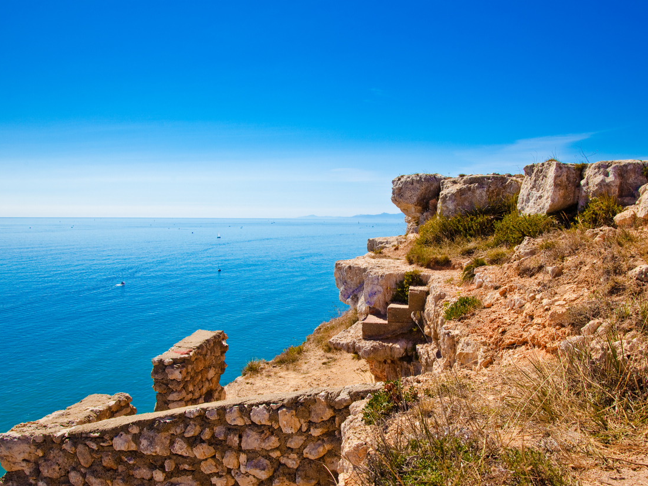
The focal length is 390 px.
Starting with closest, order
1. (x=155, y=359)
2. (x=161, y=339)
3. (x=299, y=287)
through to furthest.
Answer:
1. (x=155, y=359)
2. (x=161, y=339)
3. (x=299, y=287)

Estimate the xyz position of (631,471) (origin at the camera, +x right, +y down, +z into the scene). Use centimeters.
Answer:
(202, 151, 237)

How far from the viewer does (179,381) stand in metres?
7.69

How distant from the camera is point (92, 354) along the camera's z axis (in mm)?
24637

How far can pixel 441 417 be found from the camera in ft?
11.3

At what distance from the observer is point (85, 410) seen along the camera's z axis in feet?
21.5

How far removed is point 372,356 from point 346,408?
14.7ft

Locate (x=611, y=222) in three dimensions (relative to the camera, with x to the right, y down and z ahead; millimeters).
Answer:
(6988, -493, 8802)

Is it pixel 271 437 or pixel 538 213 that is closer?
pixel 271 437

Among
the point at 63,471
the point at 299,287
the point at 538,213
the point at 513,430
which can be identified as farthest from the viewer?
the point at 299,287

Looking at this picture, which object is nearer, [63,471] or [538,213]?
[63,471]

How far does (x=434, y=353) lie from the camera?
24.3ft

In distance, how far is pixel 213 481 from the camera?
5.49 m

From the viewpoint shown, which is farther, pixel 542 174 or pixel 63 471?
pixel 542 174

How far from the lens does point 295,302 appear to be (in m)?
37.5

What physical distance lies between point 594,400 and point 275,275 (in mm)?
49191

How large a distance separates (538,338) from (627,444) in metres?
2.39

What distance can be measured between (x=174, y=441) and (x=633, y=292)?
6417 mm

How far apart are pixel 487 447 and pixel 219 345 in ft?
24.5

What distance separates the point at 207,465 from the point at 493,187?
11456 mm

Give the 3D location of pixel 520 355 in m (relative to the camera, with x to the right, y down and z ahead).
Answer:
(2.55, 1.46, 4.82)

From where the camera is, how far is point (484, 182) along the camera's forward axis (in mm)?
12858

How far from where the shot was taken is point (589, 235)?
7.14 meters
